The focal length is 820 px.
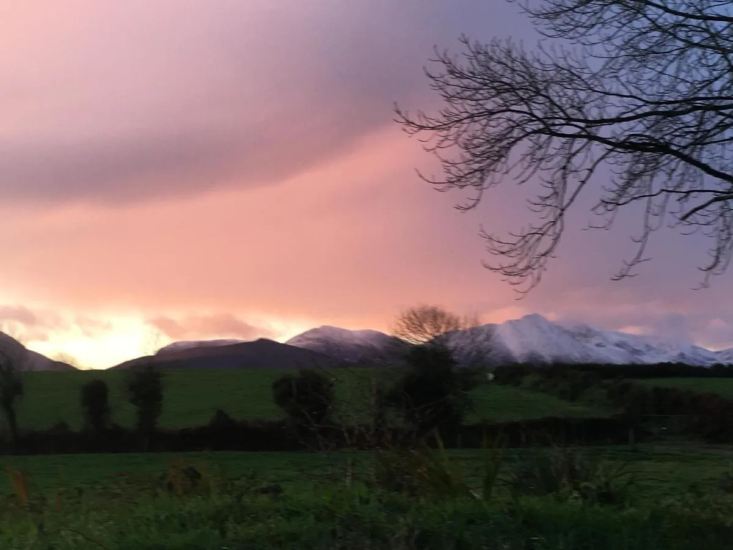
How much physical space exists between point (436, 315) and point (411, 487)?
114 feet

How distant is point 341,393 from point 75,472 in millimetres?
22075

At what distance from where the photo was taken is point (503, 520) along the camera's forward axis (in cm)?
730

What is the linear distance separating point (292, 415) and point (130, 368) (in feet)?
56.5

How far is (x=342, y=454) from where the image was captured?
10.8 metres

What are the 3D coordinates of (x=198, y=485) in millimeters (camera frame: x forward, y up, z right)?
(10492, -2693, -2153)

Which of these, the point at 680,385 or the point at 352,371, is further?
the point at 680,385

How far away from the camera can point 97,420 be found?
1713 inches

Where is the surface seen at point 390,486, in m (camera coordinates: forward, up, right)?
(9.53, -2.46, 0.27)

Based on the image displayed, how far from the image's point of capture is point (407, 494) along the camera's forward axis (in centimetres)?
896

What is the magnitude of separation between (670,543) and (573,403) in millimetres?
55020

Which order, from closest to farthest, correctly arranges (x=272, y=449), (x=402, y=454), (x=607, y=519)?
1. (x=607, y=519)
2. (x=402, y=454)
3. (x=272, y=449)

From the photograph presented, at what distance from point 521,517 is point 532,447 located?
3.80 m

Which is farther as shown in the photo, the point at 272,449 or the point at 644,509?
the point at 272,449

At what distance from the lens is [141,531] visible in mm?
7535

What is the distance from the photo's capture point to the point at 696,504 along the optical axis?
9.90 meters

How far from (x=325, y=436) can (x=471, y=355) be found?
3350 centimetres

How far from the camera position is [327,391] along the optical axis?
37.9ft

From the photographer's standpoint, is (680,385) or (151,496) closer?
(151,496)

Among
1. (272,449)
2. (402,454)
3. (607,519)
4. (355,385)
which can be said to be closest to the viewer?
(607,519)

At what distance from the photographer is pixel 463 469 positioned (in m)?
12.1

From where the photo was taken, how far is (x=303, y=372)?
1595 cm

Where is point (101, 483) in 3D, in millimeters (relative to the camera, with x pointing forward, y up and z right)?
(17188, -4373, -5551)
